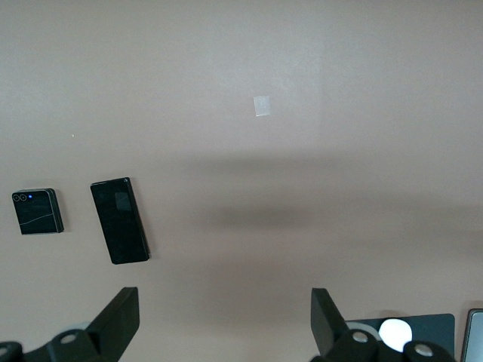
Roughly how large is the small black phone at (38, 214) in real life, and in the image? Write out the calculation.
Actual span ≈ 8.4 cm
Edges: (32, 189), (43, 233)
Span in pixels = √((43 − 32)² + (233 − 189)²) = 45 px
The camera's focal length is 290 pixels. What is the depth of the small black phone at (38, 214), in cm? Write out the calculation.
Depth = focal length × actual span ÷ span in pixels = 290 × 8.4 ÷ 45 = 54.1 cm
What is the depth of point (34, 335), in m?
0.607
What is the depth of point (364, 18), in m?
0.423
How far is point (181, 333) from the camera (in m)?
0.578
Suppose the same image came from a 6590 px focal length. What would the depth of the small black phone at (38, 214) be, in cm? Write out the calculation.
Depth = focal length × actual span ÷ span in pixels = 6590 × 8.4 ÷ 45 = 1230.1 cm
